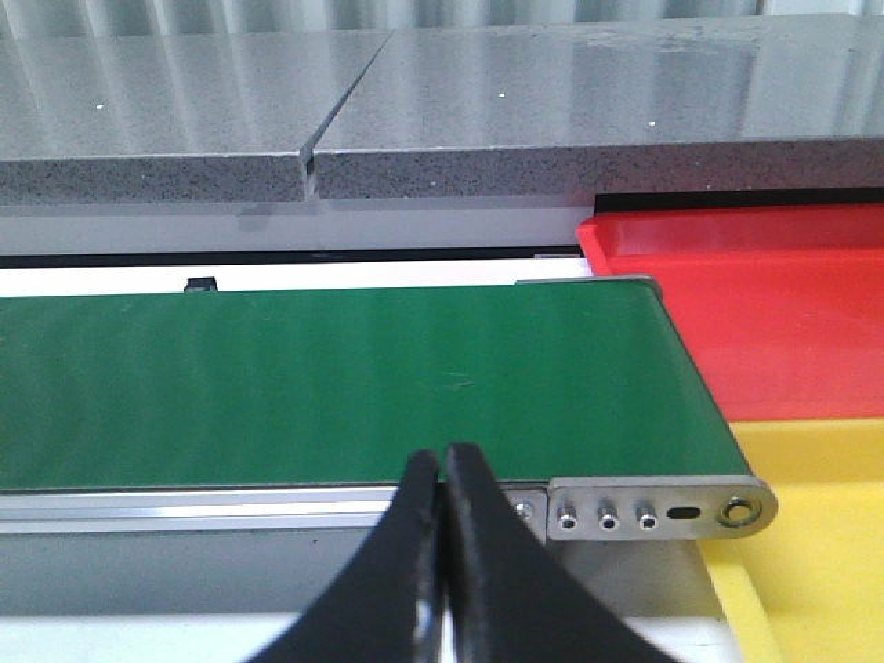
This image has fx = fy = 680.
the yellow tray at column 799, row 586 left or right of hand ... right
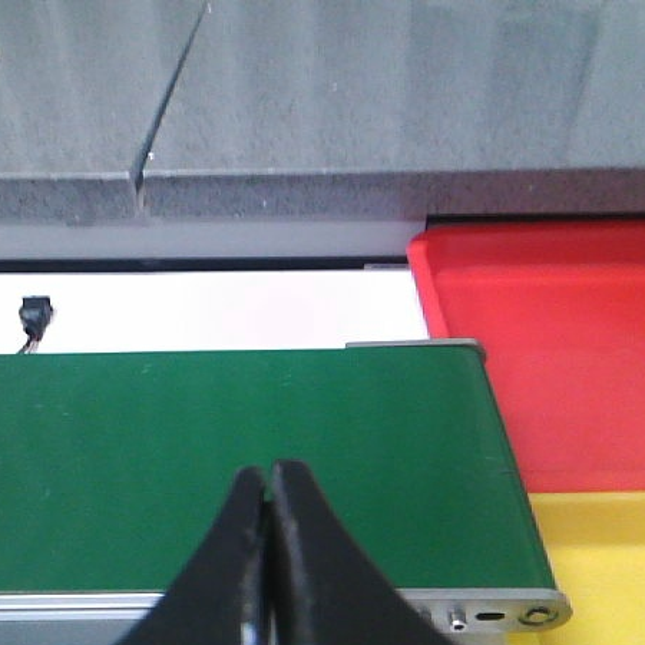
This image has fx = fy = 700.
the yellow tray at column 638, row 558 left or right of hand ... right
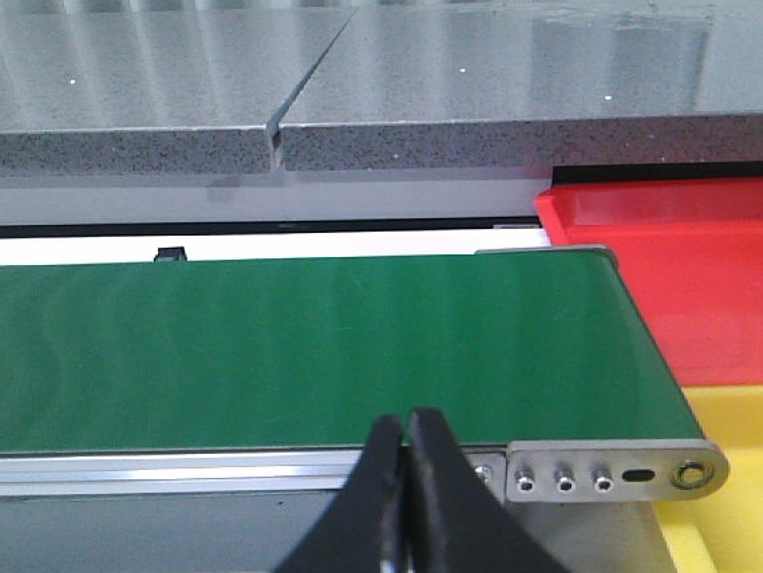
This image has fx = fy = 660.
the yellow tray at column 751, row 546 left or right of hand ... right
